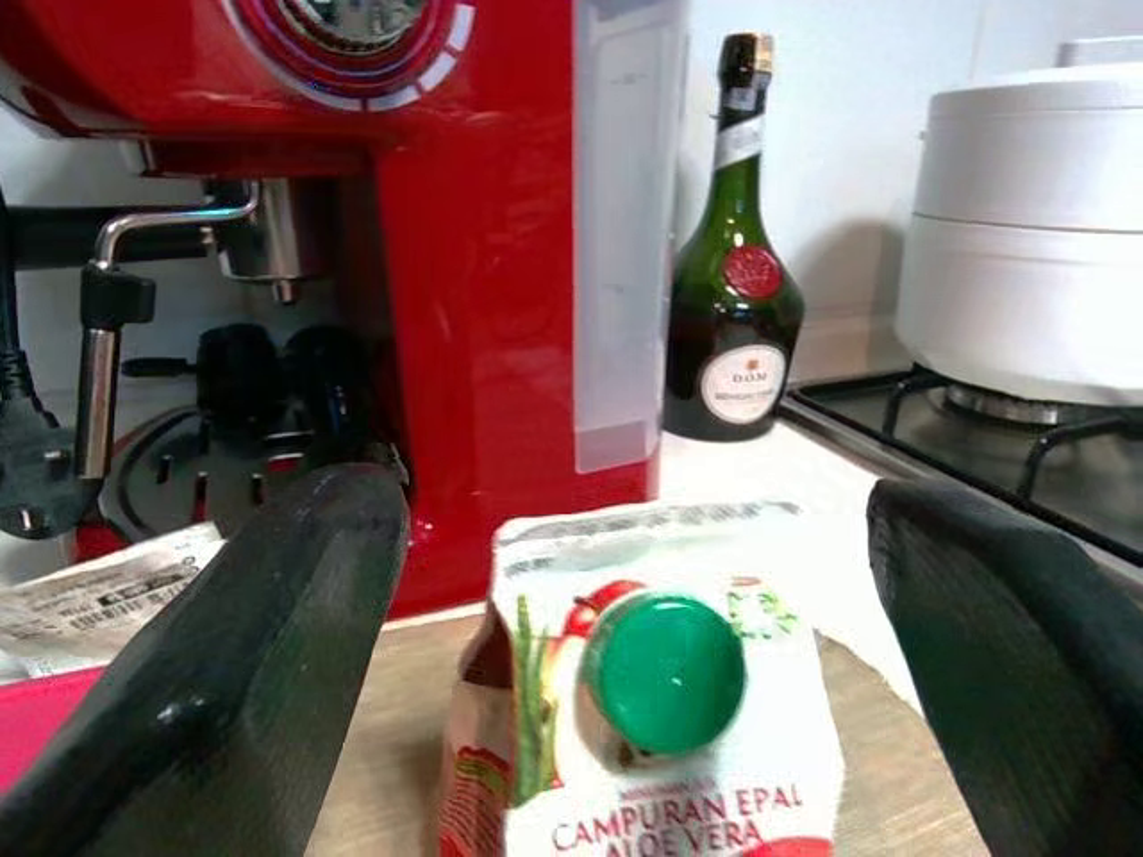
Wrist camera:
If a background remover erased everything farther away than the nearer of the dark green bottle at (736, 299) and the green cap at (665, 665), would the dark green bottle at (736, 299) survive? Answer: no
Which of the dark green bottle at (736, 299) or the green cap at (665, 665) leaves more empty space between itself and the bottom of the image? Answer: the dark green bottle
